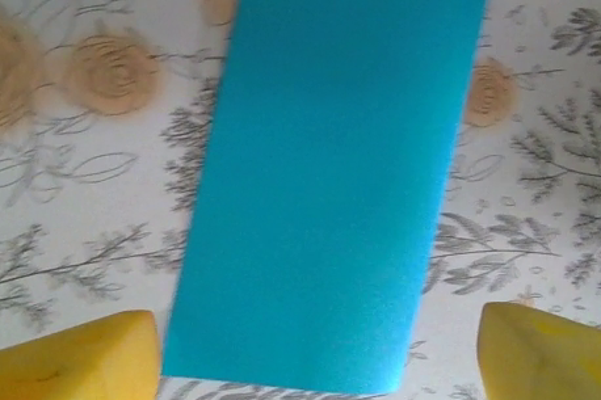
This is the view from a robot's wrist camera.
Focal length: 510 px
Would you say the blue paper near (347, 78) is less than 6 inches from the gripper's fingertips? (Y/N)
Y
